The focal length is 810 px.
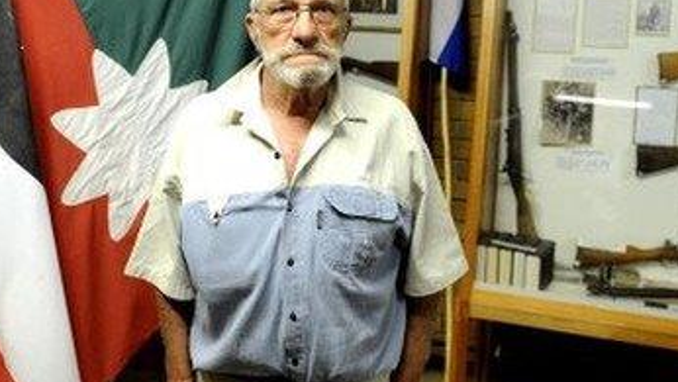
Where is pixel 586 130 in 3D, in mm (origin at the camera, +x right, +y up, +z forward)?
(814, 204, 2750)

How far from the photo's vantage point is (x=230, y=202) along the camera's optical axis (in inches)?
66.8

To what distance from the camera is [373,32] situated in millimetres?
3073

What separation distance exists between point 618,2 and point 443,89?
680mm

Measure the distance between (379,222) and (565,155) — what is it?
1.27 m

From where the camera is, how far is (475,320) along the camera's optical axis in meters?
3.25

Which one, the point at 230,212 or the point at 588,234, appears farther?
the point at 588,234

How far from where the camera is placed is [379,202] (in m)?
1.72

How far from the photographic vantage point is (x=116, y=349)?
6.40 feet

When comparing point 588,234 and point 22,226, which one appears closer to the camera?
point 22,226

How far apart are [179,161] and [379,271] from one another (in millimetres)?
504

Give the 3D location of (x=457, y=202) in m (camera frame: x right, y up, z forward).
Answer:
(0.49, -0.05, 3.46)

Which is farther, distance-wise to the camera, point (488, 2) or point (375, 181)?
point (488, 2)

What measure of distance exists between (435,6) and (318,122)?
1.46m

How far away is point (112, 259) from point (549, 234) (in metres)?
1.52

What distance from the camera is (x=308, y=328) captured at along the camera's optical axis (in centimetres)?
166

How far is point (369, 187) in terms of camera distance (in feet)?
5.69

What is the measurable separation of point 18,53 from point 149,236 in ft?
1.61

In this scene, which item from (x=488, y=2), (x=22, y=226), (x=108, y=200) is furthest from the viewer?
(x=488, y=2)

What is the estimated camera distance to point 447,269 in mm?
1836

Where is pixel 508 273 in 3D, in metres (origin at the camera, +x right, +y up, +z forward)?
(0.55, -0.27, 2.76)

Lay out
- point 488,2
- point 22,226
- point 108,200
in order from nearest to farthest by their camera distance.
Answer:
point 22,226 → point 108,200 → point 488,2

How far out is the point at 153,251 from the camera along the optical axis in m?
1.82
